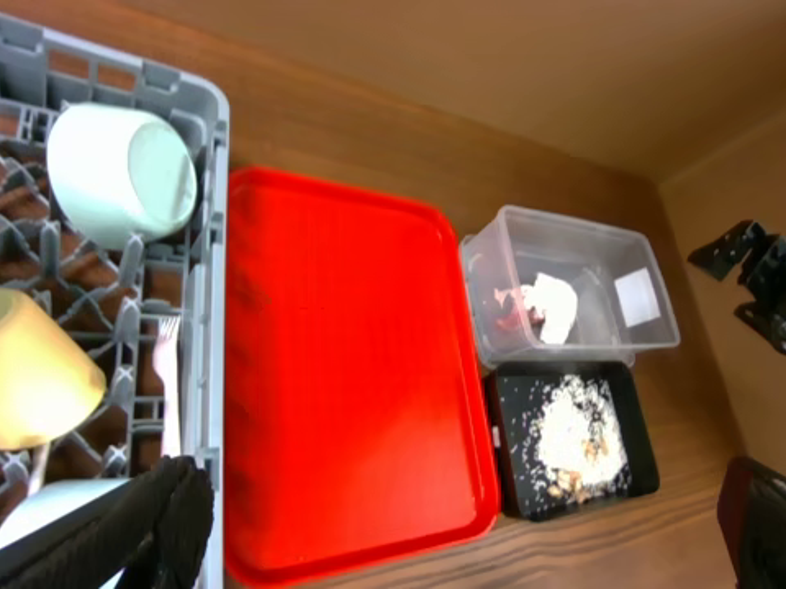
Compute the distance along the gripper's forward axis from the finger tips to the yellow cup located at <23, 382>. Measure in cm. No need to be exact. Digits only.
20

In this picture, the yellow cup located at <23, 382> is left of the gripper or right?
left

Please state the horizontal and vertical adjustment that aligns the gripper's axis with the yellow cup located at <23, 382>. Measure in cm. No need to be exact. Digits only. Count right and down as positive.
[-27, 12]

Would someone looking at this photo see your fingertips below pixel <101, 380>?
yes

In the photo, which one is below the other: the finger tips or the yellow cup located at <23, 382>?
the finger tips

